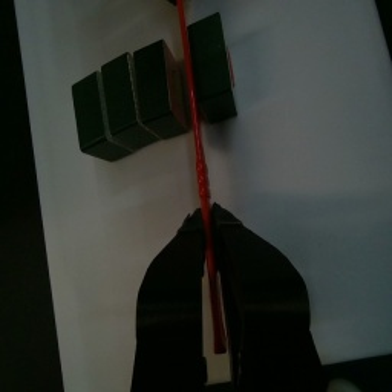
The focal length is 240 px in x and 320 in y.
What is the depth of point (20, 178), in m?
0.215
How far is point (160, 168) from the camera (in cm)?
18.1
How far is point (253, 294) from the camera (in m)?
0.072
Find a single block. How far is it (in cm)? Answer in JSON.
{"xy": [213, 69], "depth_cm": 13.7}
